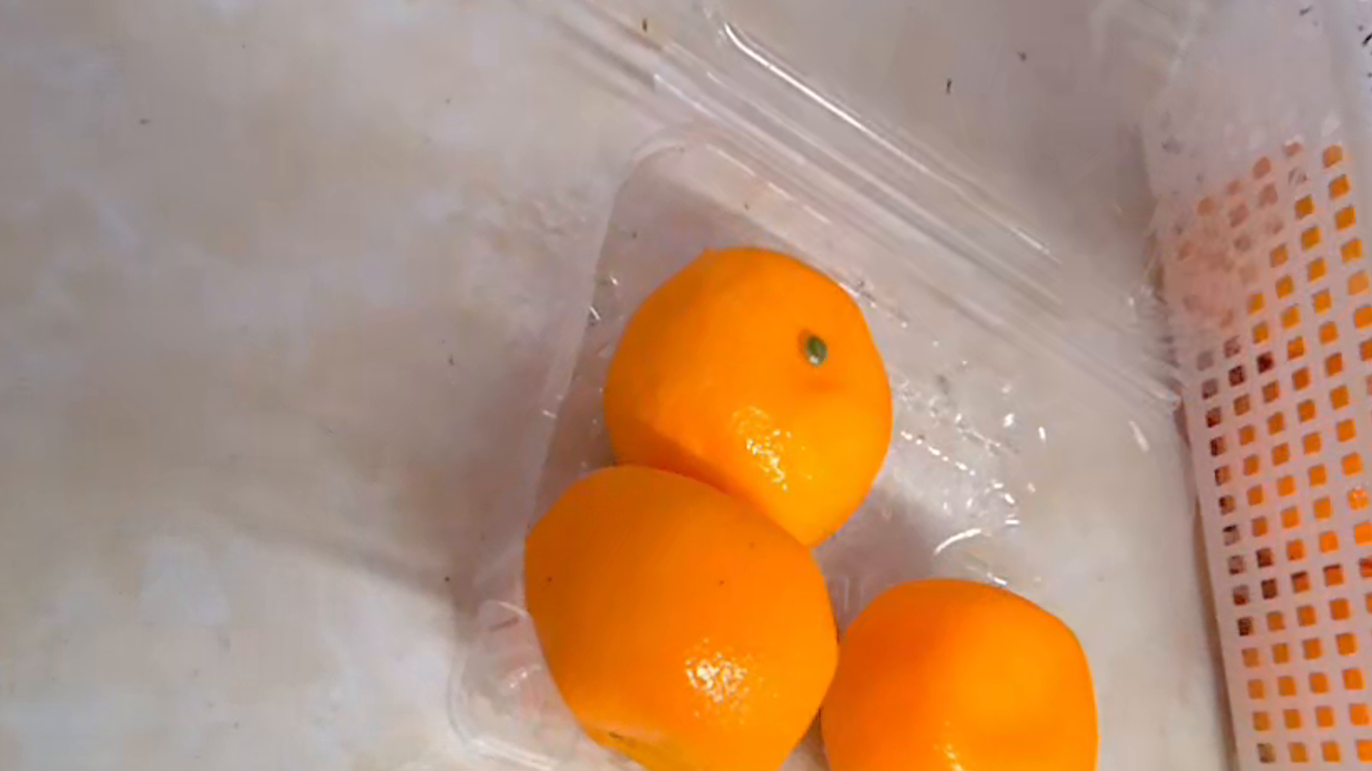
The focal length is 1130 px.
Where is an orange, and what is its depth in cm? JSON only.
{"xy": [680, 602], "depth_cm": 23.4}
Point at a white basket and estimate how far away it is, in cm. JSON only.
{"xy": [1327, 504], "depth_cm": 36.8}
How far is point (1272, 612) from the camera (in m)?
0.386
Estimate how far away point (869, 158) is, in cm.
37.8
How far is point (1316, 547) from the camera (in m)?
0.368
